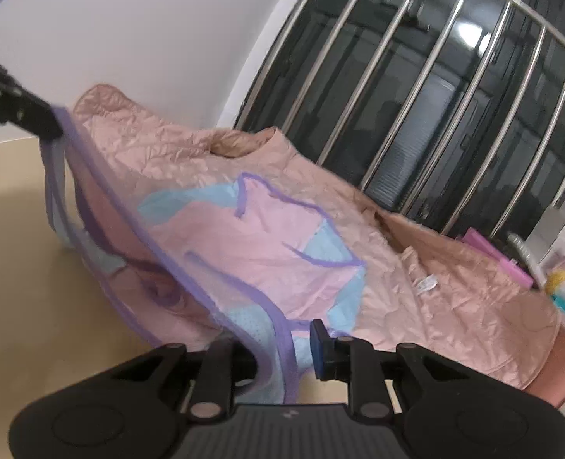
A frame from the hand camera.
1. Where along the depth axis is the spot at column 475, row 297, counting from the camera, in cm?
44.0 centimeters
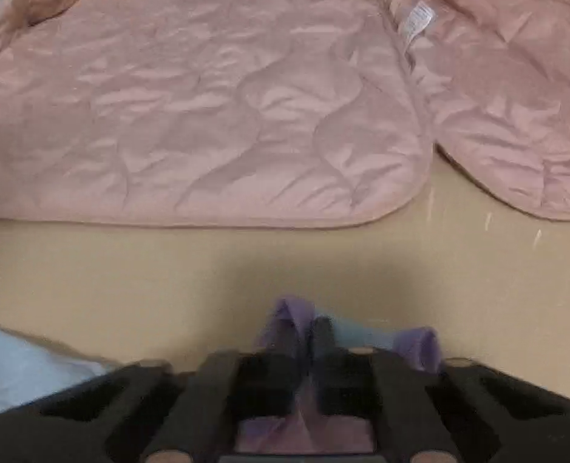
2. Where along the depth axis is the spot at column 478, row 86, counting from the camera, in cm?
28.3 centimeters
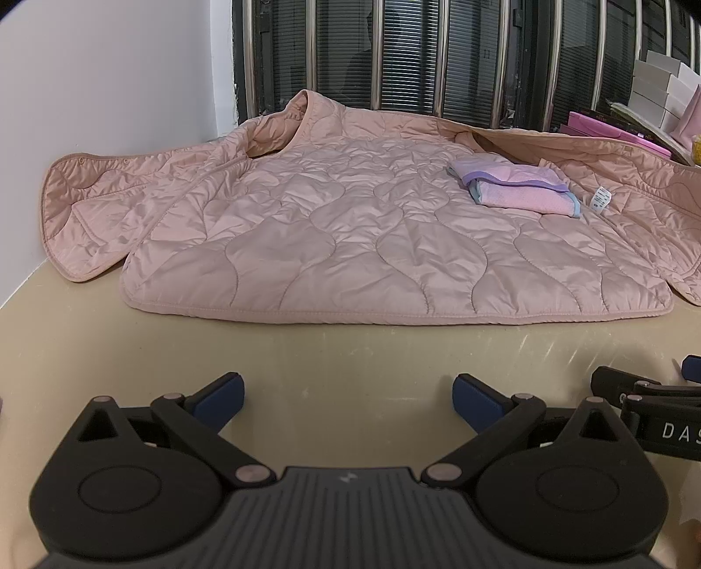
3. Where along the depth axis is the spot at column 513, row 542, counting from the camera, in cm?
3.7 centimeters
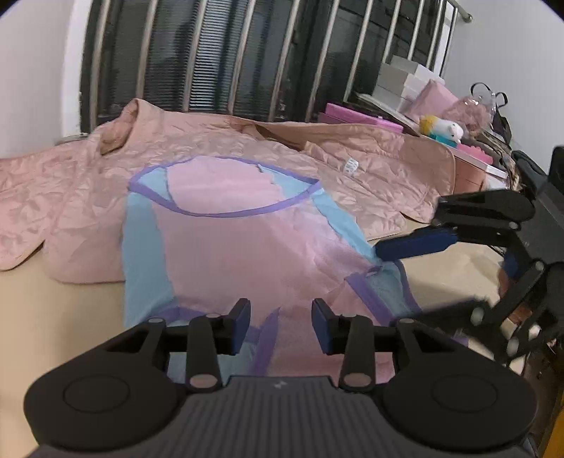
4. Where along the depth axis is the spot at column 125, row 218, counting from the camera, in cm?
26.4 centimeters
